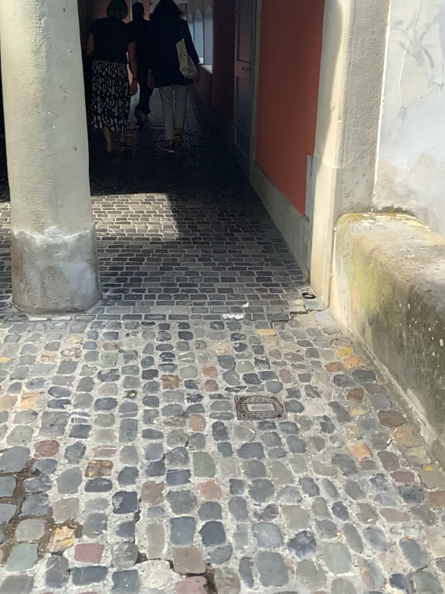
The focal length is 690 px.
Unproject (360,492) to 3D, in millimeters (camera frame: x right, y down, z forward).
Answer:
(472, 666, 2386)

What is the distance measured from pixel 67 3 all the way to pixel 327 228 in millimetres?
1682

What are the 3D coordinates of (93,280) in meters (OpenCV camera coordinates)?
(-0.74, -0.10, 4.02)

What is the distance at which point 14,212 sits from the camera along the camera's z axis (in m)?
3.52

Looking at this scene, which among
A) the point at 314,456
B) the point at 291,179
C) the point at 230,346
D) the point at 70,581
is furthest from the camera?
the point at 291,179

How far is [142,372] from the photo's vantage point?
3.10 m

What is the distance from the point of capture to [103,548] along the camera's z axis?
2112 millimetres

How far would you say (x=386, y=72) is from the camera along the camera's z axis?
337cm

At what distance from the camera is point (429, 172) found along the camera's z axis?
11.8 ft

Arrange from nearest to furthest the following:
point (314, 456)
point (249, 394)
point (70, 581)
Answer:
1. point (70, 581)
2. point (314, 456)
3. point (249, 394)

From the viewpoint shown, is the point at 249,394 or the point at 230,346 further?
the point at 230,346

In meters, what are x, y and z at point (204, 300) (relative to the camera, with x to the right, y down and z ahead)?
(-0.10, 0.02, 3.85)

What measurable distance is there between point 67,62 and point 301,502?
2.28m

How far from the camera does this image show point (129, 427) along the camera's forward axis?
2.71 meters

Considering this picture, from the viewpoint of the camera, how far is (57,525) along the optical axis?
2.20 m

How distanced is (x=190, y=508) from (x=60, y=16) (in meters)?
2.28

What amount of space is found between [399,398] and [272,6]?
3162 millimetres

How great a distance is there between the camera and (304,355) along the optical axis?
3.30 meters

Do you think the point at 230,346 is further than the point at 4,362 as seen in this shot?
Yes

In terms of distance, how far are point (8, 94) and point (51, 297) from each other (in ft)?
3.35

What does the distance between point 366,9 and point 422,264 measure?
1329 mm

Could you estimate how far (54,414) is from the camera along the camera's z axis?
109 inches
